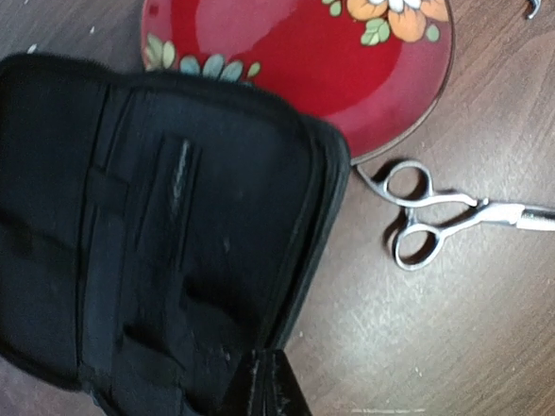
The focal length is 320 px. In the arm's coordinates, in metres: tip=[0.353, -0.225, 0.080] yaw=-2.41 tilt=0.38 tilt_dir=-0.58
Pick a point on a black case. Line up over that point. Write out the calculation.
Black case: pixel (157, 208)
Going straight down, the gripper lands at: (268, 339)
Offset right in the image ~ -0.051 m
Offset up in the image ~ 0.046 m
Image right, in the arm's axes = (cos(yaw), sin(yaw)) = (cos(-2.41), sin(-2.41)) = (-0.744, -0.668)
Image up, in the arm's axes = (-sin(yaw), cos(yaw)) = (0.668, -0.744)
Move = offset right * image right + offset up * image up = -0.051 * (-0.744, -0.668) + 0.046 * (0.668, -0.744) = (0.069, 0.000) m
Target = tip + move = (0.353, -0.225) + (0.069, 0.000) = (0.422, -0.225) m
Length of the move = sqrt(0.069**2 + 0.000**2) = 0.069 m
Lined up already (within 0.02 m)? 0.069 >= 0.02, so no
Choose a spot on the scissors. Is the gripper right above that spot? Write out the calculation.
Scissors: pixel (524, 217)
Going straight down, the gripper lands at: (268, 339)
Offset right in the image ~ 0.151 m
Offset up in the image ~ 0.039 m
Image right, in the arm's axes = (cos(yaw), sin(yaw)) = (cos(-2.41), sin(-2.41)) = (-0.744, -0.668)
Image up, in the arm's axes = (-sin(yaw), cos(yaw)) = (0.668, -0.744)
Move = offset right * image right + offset up * image up = 0.151 * (-0.744, -0.668) + 0.039 * (0.668, -0.744) = (-0.086, -0.130) m
Target = tip + move = (0.353, -0.225) + (-0.086, -0.130) = (0.267, -0.355) m
Length of the move = sqrt((-0.086)**2 + (-0.130)**2) = 0.156 m
Lined up (within 0.02 m)? 0.156 >= 0.02, so no
